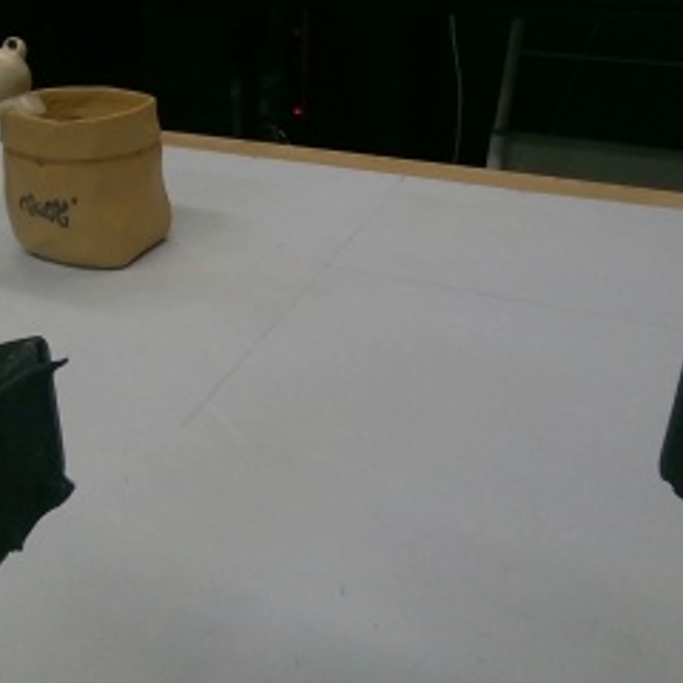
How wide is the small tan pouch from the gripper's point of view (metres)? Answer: 0.075m.
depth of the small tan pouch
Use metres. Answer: 0.299m.
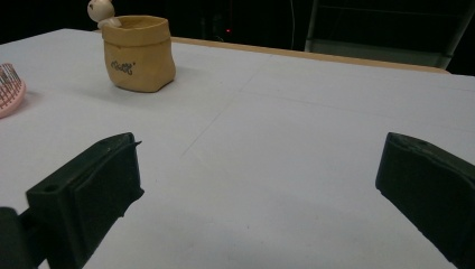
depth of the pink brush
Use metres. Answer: 0.271m.
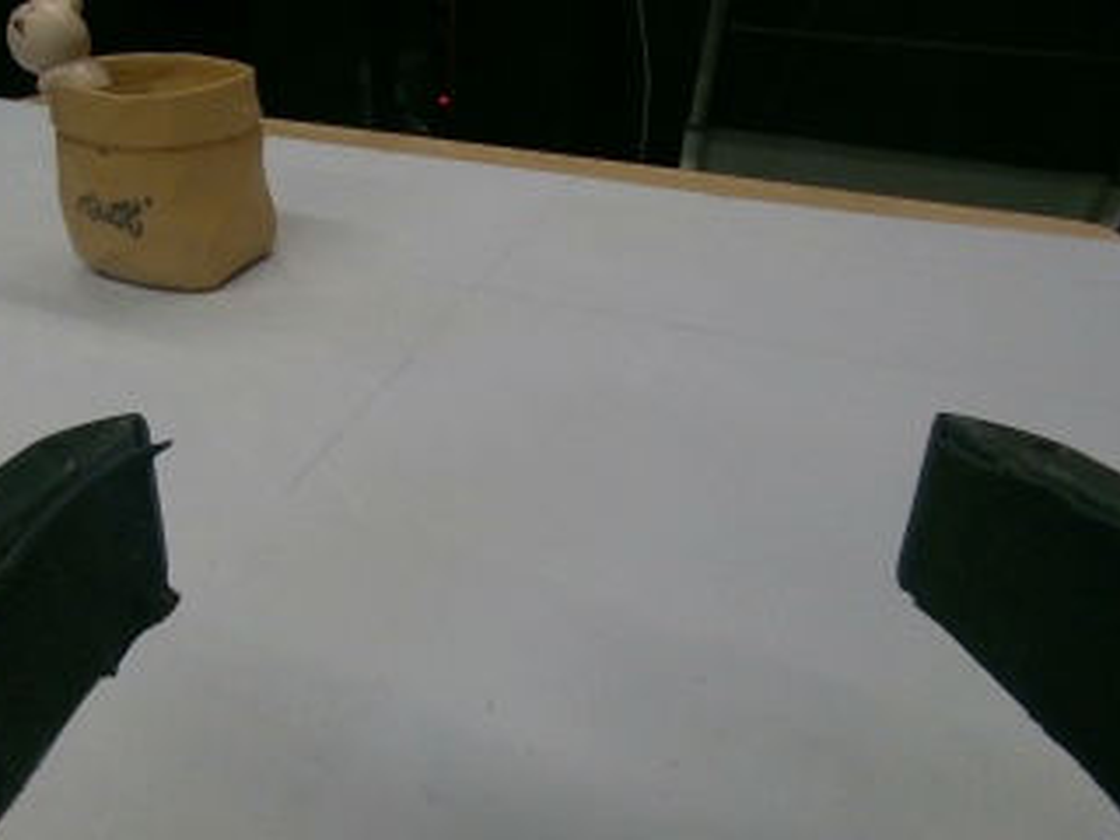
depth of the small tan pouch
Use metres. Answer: 0.282m.
